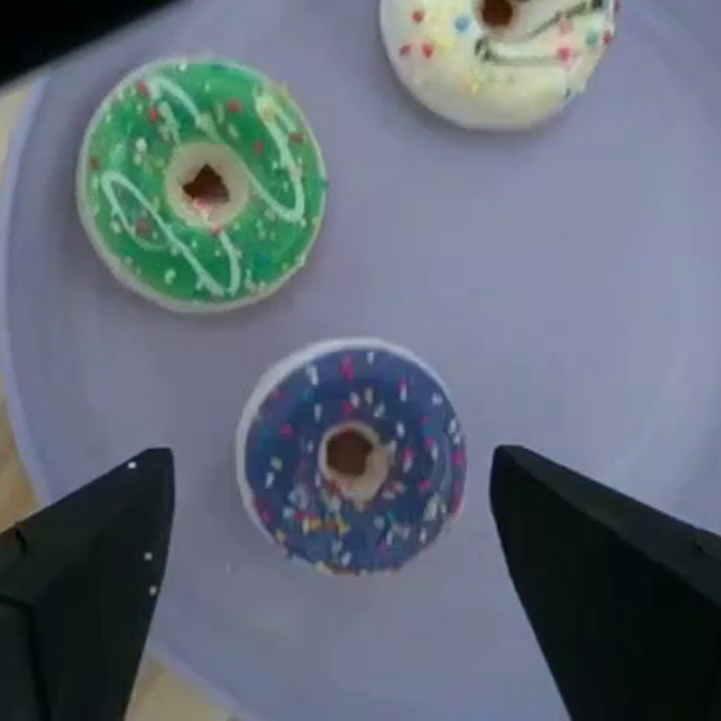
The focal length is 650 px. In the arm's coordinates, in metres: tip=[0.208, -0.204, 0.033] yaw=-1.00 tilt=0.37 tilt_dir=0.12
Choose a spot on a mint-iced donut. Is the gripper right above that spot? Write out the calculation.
Mint-iced donut: at (201, 163)
Going straight down, the gripper lands at: (308, 458)
Error right in the picture ≈ -0.022 m
Error up in the picture ≈ 0.059 m
Picture right, in the arm's axes = (cos(yaw), sin(yaw)) = (cos(-1.00), sin(-1.00)) = (0.540, -0.841)
Picture up, in the arm's axes = (-sin(yaw), cos(yaw)) = (0.841, 0.540)
Move = error right × picture right + error up × picture up = -0.022 × (0.540, -0.841) + 0.059 × (0.841, 0.540) = (0.038, 0.050) m
Target = tip + move = (0.208, -0.204) + (0.038, 0.050) = (0.246, -0.154) m
Distance to move = √(0.038² + 0.050²) = 0.063 m
Lined up (within 0.02 m)? 0.063 ≥ 0.02, so no
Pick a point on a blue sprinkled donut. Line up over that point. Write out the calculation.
Blue sprinkled donut: at (351, 443)
Going straight down, the gripper lands at: (308, 458)
Error right in the picture ≈ 0.011 m
Error up in the picture ≈ 0.002 m
Picture right, in the arm's axes = (cos(yaw), sin(yaw)) = (cos(-1.00), sin(-1.00)) = (0.540, -0.841)
Picture up, in the arm's axes = (-sin(yaw), cos(yaw)) = (0.841, 0.540)
Move = error right × picture right + error up × picture up = 0.011 × (0.540, -0.841) + 0.002 × (0.841, 0.540) = (0.008, -0.008) m
Target = tip + move = (0.208, -0.204) + (0.008, -0.008) = (0.216, -0.212) m
Distance to move = √(0.008² + (-0.008)²) = 0.011 m
Already lined up (within 0.02 m)? 0.011 < 0.02, so yes
